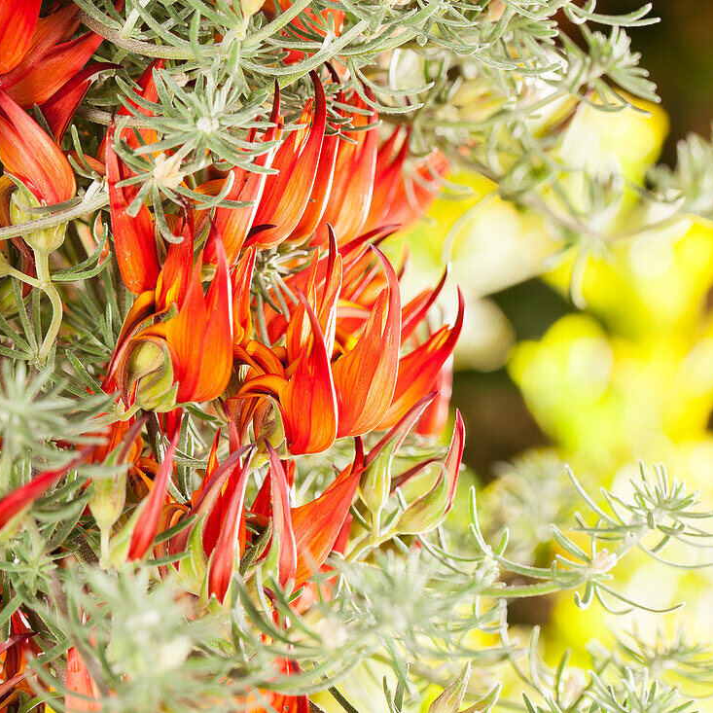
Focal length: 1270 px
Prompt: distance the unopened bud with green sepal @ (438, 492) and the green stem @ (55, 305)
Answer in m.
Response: Around 0.074 m

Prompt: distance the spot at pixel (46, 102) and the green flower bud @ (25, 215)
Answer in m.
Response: Around 0.022 m

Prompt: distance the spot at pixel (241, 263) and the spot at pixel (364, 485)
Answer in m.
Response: Around 0.045 m

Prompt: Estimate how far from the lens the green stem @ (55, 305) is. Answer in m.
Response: Around 0.217 m

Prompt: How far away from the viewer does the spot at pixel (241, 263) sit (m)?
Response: Around 0.213 m

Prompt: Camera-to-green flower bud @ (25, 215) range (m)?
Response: Around 0.211 m

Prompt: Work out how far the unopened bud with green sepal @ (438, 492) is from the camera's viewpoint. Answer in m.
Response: Around 0.224 m

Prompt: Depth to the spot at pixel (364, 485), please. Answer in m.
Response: Around 0.225 m

